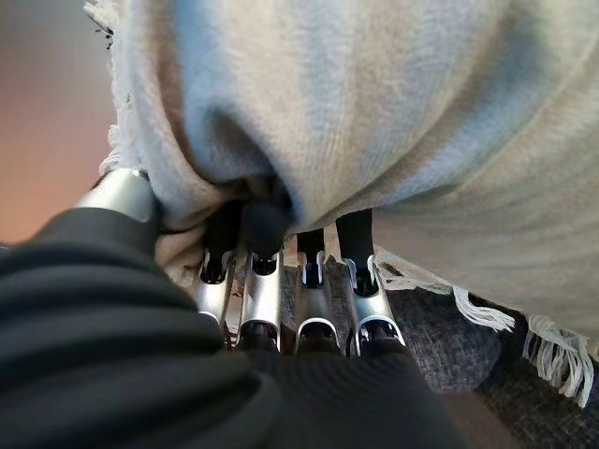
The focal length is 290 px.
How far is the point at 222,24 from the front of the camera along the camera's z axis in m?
0.057

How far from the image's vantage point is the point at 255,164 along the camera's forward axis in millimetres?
74

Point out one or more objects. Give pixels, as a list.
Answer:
- cushion [375,112]

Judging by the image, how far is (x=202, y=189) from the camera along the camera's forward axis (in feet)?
0.250

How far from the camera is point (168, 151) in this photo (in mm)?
70

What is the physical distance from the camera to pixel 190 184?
7.4cm
